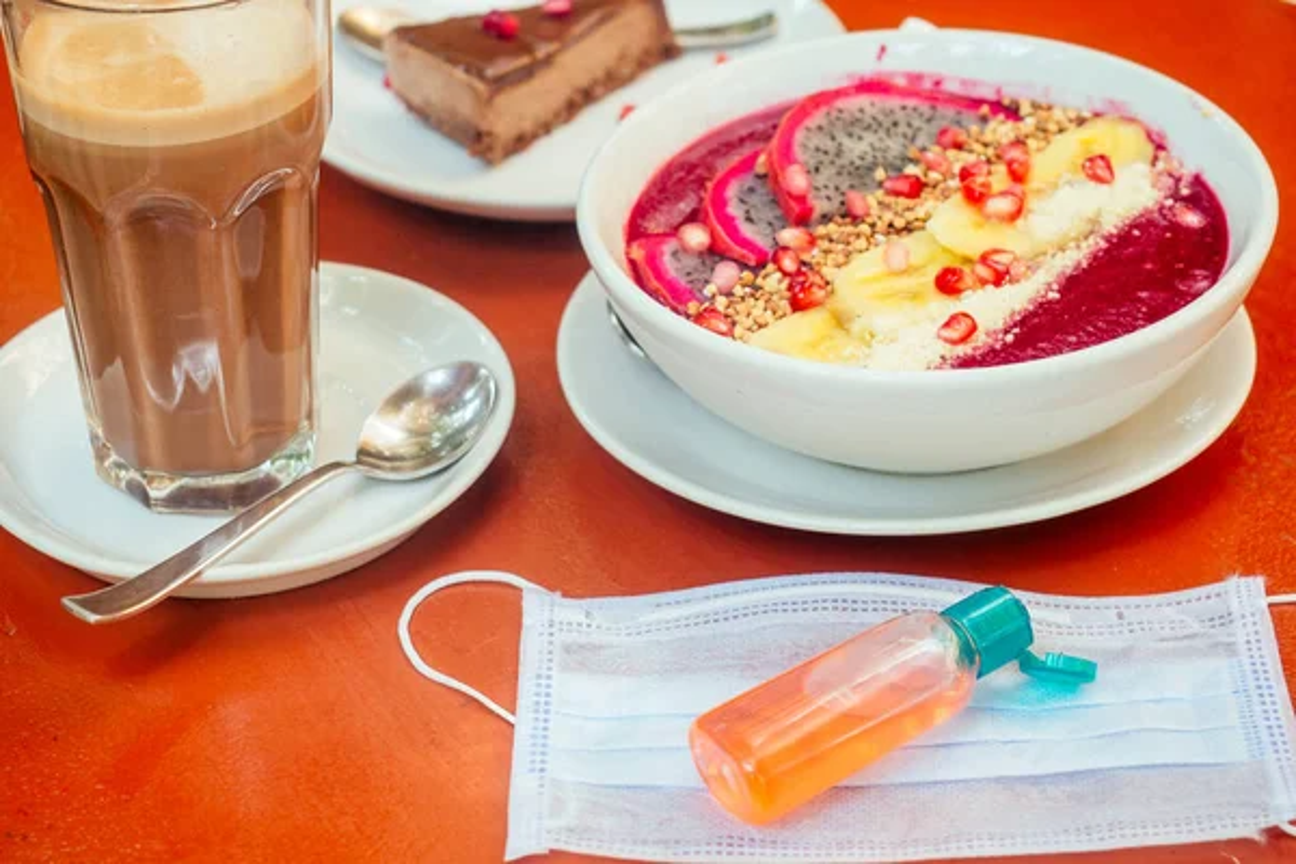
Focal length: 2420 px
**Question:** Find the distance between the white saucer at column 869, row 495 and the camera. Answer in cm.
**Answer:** roughly 59.9 centimeters

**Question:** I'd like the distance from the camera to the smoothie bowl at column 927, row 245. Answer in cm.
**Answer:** roughly 63.2 centimeters

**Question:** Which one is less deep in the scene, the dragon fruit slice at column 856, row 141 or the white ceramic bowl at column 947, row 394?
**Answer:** the white ceramic bowl

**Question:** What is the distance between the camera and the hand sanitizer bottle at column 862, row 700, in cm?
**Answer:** roughly 53.0 centimeters

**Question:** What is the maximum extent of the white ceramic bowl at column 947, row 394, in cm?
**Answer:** roughly 16.1 centimeters

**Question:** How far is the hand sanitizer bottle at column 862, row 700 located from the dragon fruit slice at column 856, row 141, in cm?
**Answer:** roughly 20.4 centimeters

